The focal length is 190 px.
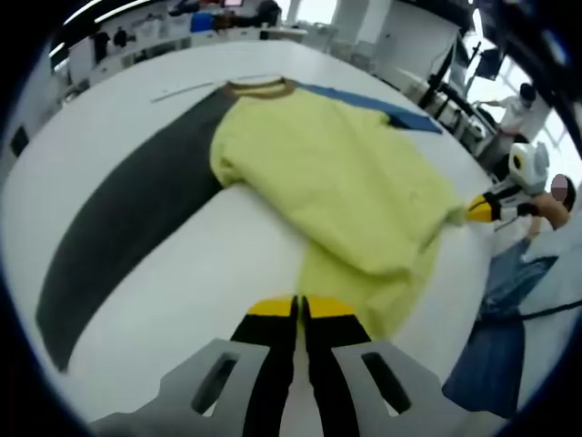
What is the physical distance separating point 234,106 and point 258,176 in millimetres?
154

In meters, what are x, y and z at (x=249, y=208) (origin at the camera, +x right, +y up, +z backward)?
(-0.041, 0.004, -0.159)

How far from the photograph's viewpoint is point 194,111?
0.717ft

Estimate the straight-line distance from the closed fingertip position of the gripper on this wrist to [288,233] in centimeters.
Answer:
4.6

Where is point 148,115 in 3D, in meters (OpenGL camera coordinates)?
(-0.239, 0.157, -0.209)

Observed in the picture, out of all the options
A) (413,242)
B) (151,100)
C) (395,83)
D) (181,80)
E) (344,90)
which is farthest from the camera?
(395,83)

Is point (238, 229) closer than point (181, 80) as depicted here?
Yes

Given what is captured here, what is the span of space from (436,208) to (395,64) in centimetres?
490.8

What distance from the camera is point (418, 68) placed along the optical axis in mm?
2672

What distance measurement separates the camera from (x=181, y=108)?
22.7 centimetres

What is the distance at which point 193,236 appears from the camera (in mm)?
135

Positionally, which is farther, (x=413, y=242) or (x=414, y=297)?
(x=413, y=242)

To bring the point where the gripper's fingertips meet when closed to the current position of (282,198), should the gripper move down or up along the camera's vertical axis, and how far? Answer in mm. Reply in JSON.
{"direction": "up", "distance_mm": 62}

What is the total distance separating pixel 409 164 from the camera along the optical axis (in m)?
0.252

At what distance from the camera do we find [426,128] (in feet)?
1.257

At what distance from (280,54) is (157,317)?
0.764 meters

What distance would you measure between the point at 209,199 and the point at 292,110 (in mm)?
184

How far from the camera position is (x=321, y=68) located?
467mm

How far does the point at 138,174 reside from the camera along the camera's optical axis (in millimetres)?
149

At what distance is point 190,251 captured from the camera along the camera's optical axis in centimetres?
12.8

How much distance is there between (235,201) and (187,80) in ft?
1.163

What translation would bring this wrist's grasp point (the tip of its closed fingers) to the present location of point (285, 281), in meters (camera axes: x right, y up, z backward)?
(-0.006, 0.001, -0.008)

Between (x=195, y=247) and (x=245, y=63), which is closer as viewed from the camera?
(x=195, y=247)

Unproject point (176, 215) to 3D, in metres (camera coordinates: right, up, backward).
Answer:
(-0.101, -0.002, -0.139)

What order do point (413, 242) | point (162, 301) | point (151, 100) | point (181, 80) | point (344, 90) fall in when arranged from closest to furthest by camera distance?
point (162, 301)
point (413, 242)
point (151, 100)
point (181, 80)
point (344, 90)

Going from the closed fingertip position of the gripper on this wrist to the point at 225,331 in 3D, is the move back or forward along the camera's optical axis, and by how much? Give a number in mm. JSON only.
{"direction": "back", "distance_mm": 20}

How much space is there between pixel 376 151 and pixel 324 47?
7.645 ft
